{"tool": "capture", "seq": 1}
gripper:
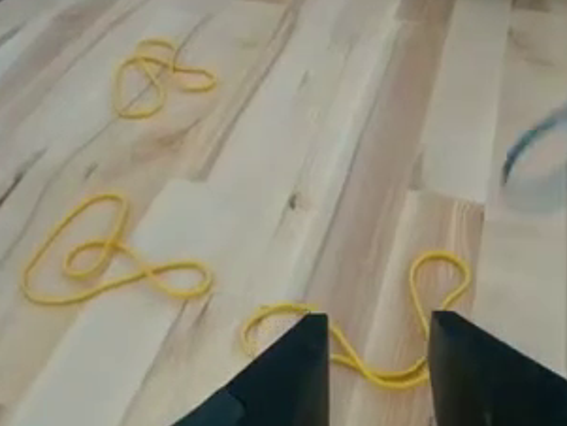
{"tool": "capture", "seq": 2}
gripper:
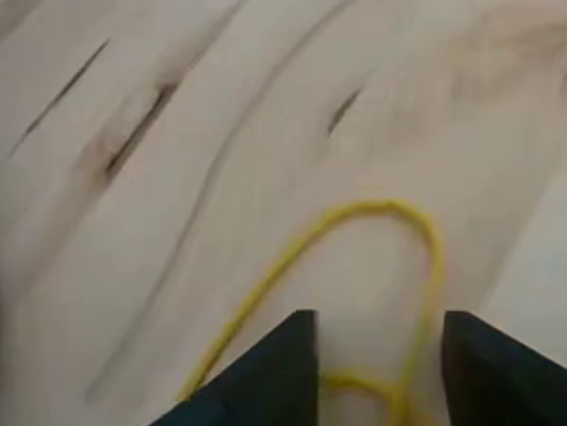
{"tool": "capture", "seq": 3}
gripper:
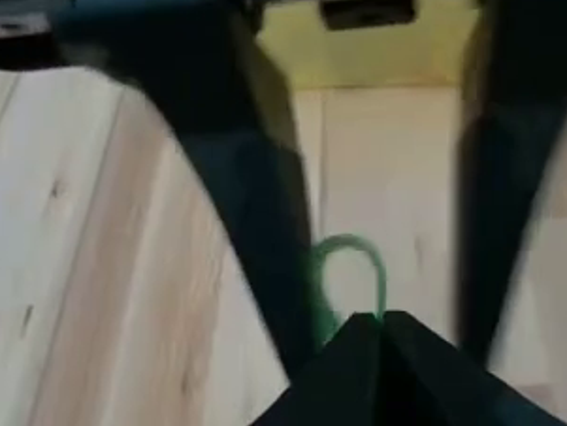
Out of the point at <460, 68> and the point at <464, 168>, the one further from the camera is the point at <460, 68>.
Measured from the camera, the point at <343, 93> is 13.1 in away.
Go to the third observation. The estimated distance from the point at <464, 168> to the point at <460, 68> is 8.7 in.
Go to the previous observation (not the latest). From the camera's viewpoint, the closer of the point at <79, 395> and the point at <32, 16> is the point at <79, 395>.
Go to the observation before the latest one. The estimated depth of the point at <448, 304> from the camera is 4.4 in.
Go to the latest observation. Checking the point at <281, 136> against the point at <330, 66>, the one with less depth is the point at <281, 136>.
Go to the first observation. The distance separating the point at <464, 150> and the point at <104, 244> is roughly 8.4 in.
